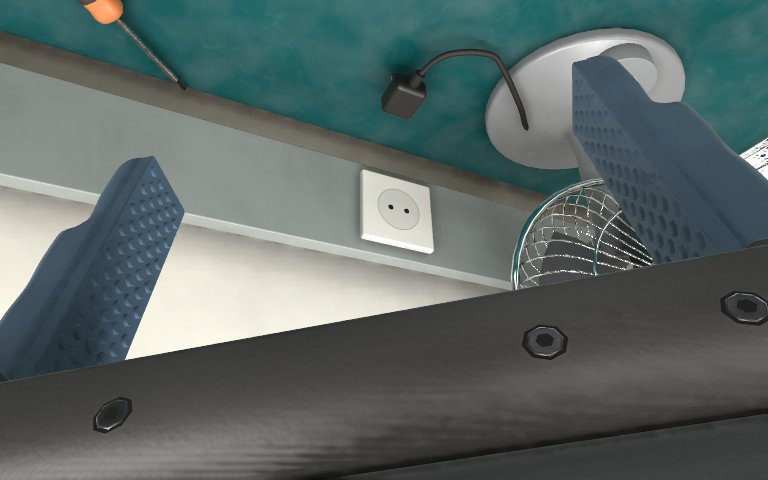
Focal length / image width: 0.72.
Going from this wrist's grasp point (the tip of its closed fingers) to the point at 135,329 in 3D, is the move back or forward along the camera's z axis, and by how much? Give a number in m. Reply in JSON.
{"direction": "back", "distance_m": 0.024}

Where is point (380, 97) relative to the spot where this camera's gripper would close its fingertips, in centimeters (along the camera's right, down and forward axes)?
(0.2, -12.9, 45.7)

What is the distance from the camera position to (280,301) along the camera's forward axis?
21.54 inches

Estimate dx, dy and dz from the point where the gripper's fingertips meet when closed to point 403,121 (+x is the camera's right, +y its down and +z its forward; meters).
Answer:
(0.028, -0.111, 0.492)

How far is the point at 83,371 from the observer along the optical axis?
0.236 feet

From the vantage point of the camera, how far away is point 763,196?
0.285ft

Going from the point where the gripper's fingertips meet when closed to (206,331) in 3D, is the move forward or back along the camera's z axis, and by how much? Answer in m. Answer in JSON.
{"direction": "forward", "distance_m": 0.351}

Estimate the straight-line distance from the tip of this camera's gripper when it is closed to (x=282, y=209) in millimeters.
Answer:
397

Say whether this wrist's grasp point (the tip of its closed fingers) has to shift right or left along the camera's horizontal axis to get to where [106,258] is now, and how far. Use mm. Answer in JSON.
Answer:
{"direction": "left", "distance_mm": 55}

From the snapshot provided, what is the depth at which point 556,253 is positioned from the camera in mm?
453

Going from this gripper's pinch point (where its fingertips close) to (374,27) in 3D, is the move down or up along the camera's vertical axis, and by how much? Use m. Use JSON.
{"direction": "up", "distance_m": 0.175}

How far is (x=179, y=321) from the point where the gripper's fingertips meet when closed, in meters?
0.399

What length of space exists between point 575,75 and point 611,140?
0.090ft

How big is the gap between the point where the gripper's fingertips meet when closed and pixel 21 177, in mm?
404

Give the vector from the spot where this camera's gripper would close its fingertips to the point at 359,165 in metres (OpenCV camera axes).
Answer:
(-0.021, -0.055, 0.458)

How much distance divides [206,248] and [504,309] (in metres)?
0.508

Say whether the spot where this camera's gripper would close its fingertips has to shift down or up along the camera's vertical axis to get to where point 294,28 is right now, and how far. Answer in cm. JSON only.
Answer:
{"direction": "up", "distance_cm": 17.4}

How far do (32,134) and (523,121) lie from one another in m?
0.461

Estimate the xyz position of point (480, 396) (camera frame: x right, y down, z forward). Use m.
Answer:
(0.010, 0.016, 0.057)

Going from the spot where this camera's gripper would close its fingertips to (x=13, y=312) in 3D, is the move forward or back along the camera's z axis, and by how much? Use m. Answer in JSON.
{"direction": "back", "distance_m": 0.043}
